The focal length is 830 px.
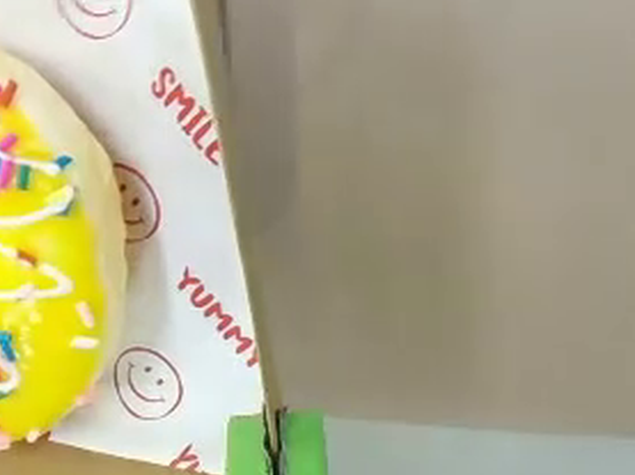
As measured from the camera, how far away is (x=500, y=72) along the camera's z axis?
0.374 meters

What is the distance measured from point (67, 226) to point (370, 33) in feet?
0.871

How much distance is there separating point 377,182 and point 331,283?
0.058 m

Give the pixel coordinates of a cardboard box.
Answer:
(191, 67)

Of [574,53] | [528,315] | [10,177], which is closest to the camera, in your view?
[10,177]

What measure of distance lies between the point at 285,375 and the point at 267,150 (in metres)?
0.121

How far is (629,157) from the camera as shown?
367mm

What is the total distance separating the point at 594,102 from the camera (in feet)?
1.201

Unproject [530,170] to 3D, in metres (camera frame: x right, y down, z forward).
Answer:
(0.101, -0.031, 0.382)

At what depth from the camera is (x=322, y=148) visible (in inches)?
15.96

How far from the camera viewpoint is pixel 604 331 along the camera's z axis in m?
0.390

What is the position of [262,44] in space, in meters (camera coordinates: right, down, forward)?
(-0.026, -0.095, 0.400)

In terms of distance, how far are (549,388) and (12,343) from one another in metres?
0.310

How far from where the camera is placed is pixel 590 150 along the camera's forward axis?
372 millimetres

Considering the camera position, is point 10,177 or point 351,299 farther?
point 351,299

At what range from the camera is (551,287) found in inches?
15.44

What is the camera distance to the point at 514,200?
1.270 ft

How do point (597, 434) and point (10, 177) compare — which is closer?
point (10, 177)
